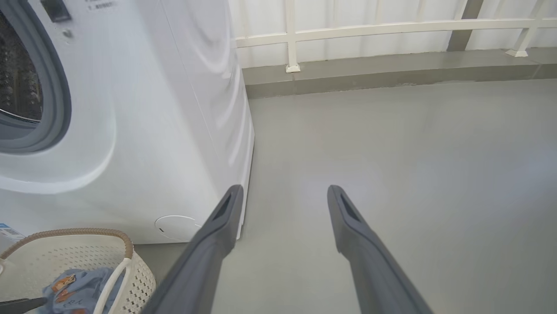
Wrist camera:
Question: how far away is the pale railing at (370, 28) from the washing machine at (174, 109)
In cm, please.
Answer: Around 96.3 cm.

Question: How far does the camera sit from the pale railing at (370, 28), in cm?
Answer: Around 89.9 cm.

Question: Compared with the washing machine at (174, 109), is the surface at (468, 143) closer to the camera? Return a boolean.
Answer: False

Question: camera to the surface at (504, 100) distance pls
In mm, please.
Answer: Around 781 mm.

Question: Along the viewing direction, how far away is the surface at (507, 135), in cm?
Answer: Around 64.1 cm.

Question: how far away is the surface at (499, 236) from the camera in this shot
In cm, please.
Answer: Around 42.3 cm.

